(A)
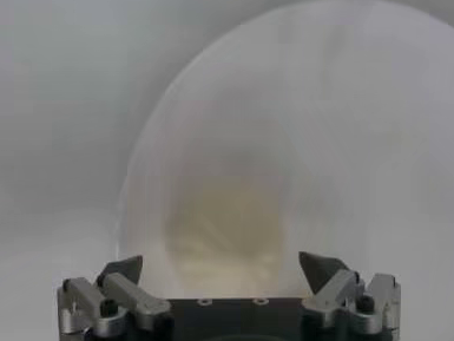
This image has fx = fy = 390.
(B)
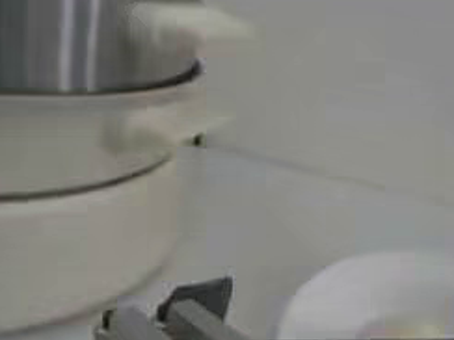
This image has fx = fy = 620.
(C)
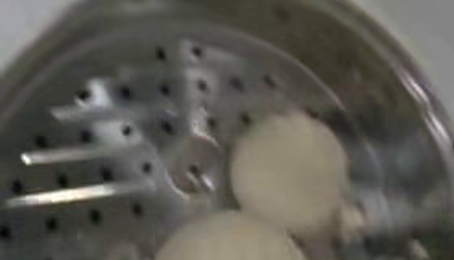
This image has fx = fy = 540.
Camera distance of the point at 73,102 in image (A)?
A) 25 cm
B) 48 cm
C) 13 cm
A) 25 cm
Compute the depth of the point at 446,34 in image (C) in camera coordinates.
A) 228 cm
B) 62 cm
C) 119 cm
B) 62 cm
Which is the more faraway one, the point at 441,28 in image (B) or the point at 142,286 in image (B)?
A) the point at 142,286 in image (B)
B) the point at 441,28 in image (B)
B) the point at 441,28 in image (B)
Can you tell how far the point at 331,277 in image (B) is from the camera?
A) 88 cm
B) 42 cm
B) 42 cm
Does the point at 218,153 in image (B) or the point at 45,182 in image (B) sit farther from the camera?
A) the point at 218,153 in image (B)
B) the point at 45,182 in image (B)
A) the point at 218,153 in image (B)
